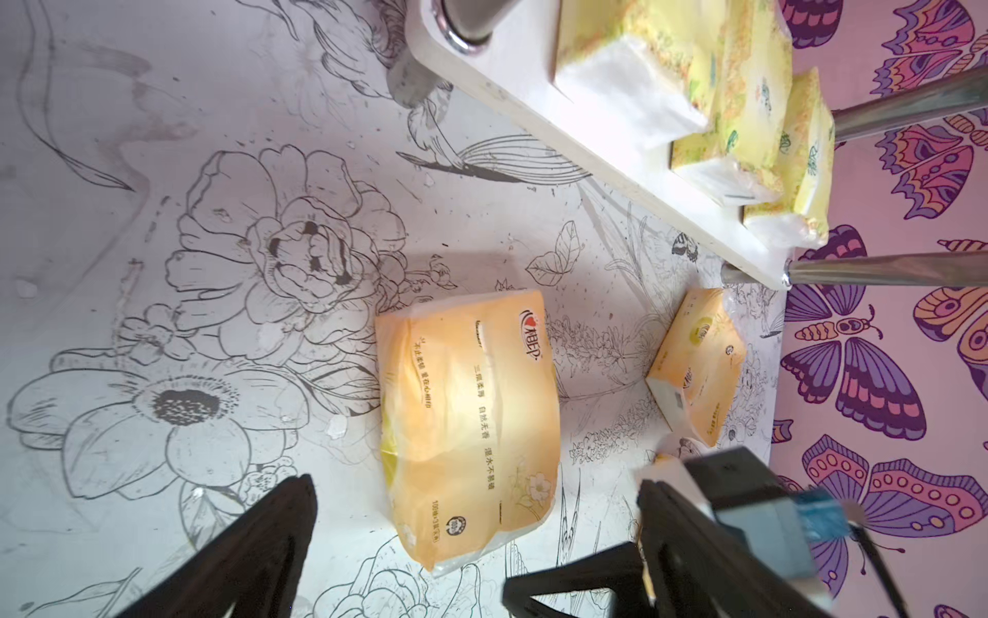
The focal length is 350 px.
Could you estimate how far the orange tissue pack at column 464, row 417 is from the fingertips of the gripper? Round it. Tell me briefly.
=> Close to 8 cm.
